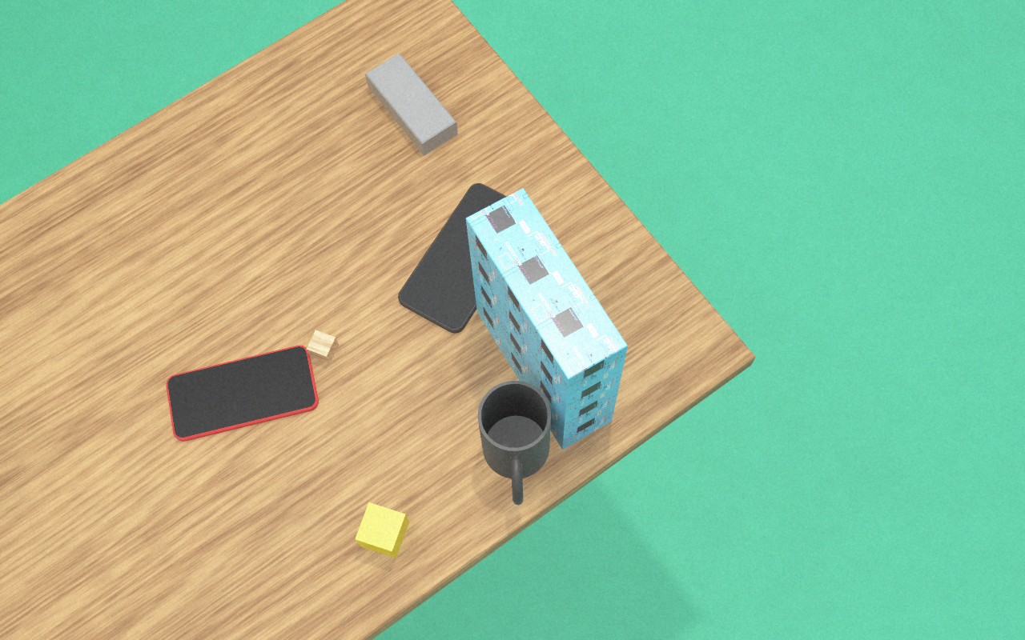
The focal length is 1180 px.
> distance from camera to the block at (x=412, y=104)? Tell me briefly.
Roughly 126.4 cm.
> By what amount is point (x=188, y=395) deeper than the box at (x=544, y=316)? Tell me briefly.
Around 20.1 cm, I think.
> What's the z-distance of point (x=462, y=250) from the camera? Answer in a sentence.
I'd say 122.2 cm.
> Let me check the distance from point (x=369, y=5) to the box at (x=544, y=316). Tell me briefly.
About 55.1 cm, straight-line.
> How far into the scene is the cube at (x=382, y=530), counting from the camera? Answer in a sentence.
The cube at (x=382, y=530) sits about 108.9 cm away.
